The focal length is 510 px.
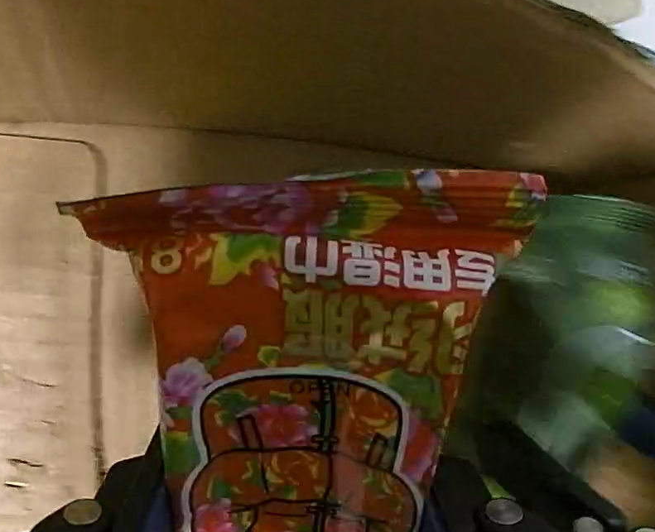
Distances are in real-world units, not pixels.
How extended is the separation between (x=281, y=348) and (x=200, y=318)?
14mm

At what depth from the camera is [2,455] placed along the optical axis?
0.145m

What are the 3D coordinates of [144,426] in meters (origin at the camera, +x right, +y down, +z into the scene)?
(-0.065, 0.057, 0.166)

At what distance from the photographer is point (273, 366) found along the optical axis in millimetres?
80

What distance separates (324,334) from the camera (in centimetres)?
7.9

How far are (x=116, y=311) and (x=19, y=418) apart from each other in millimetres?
53

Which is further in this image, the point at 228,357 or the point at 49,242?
the point at 49,242

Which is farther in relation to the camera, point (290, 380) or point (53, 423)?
point (53, 423)

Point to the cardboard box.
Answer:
(117, 48)

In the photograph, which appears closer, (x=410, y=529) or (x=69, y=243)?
(x=410, y=529)

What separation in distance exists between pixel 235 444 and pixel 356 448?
20 millimetres

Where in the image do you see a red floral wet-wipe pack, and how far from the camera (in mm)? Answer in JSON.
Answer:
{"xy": [308, 404], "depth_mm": 81}

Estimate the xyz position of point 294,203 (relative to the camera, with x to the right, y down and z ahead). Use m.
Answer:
(-0.005, -0.009, 0.075)

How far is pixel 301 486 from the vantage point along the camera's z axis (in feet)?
0.272

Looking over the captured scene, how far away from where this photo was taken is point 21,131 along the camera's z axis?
145mm

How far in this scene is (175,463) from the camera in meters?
0.081

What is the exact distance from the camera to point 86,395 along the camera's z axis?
157 millimetres

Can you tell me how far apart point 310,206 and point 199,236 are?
0.018 metres

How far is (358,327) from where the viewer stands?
3.12 inches
